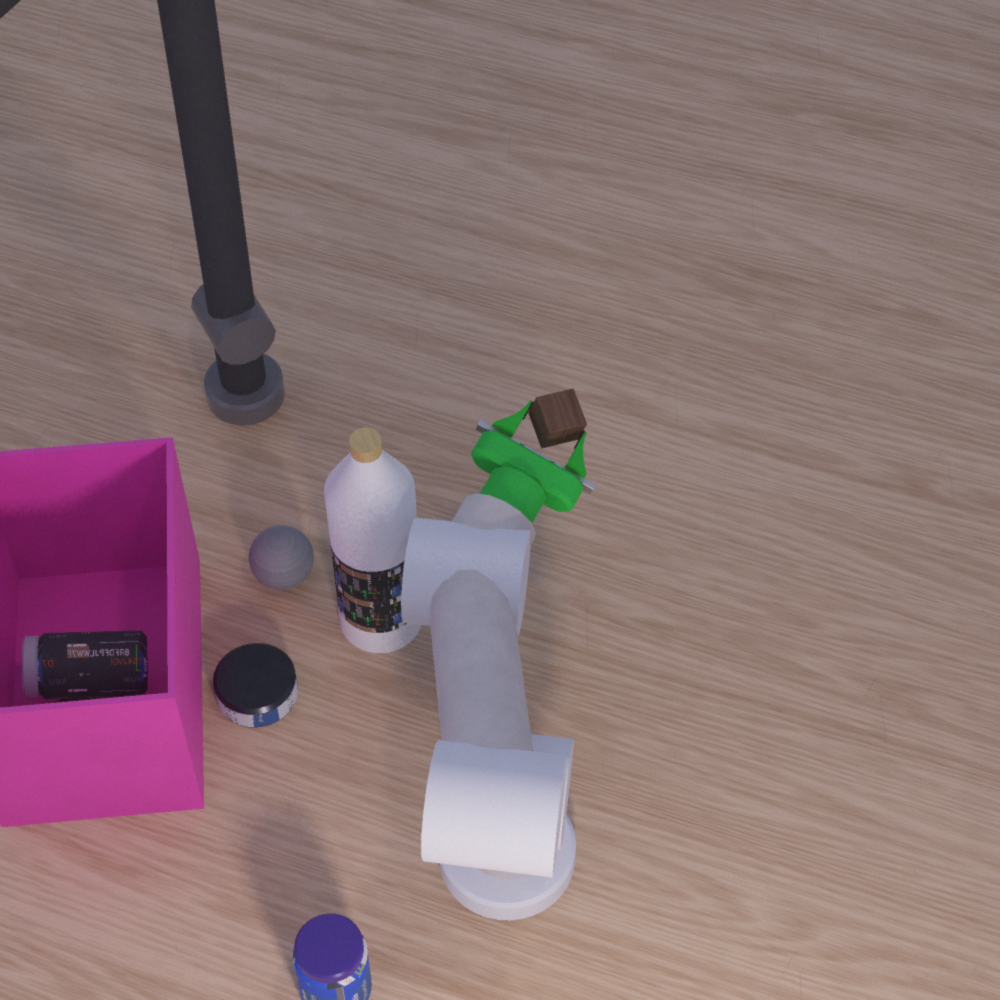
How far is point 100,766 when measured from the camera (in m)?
1.862

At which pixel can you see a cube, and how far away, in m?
(557,418), 1.925 m

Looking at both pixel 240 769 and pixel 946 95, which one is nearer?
pixel 240 769

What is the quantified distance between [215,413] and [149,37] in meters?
0.663

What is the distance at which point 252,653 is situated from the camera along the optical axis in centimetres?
201.7

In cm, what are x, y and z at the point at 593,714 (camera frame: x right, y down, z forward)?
(9.6, 22.1, 201.6)

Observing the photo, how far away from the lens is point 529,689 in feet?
6.671

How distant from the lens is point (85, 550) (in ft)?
6.821

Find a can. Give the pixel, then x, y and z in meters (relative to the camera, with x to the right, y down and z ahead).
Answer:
(255, 685), at (-0.249, 0.189, 1.995)

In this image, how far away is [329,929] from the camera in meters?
1.769

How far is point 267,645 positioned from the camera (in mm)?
2023

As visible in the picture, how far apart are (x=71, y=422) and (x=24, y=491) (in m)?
0.265

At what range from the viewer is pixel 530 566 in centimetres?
212.3

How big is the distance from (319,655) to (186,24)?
66.4 cm

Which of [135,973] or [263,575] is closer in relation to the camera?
[135,973]

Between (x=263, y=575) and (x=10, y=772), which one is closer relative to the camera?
(x=10, y=772)

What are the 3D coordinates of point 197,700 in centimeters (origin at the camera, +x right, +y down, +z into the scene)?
(-30.5, 20.2, 197.5)

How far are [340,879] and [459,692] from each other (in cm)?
31.0

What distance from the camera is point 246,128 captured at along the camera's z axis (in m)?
2.518
